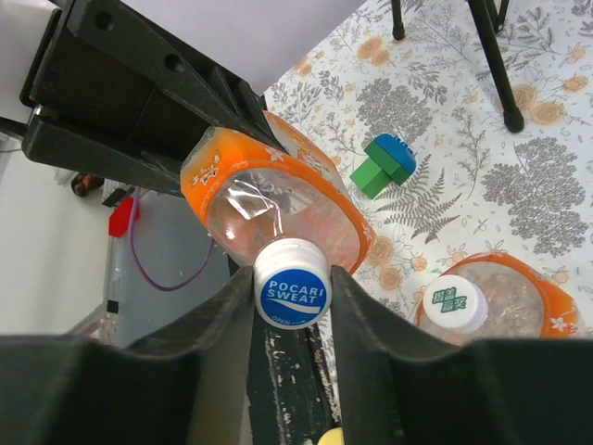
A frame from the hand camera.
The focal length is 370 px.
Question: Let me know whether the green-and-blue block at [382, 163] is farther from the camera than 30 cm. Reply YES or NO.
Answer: YES

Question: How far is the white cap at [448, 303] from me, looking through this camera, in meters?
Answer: Roughly 0.193 m.

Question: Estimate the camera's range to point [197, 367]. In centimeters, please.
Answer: 6.3 cm from the camera.

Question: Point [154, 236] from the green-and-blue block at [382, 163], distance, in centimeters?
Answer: Roughly 60.7 cm.

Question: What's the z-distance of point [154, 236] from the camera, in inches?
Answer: Point [154, 236] sits about 34.0 in away.

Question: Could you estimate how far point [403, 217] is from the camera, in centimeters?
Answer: I'd say 45.8 cm.

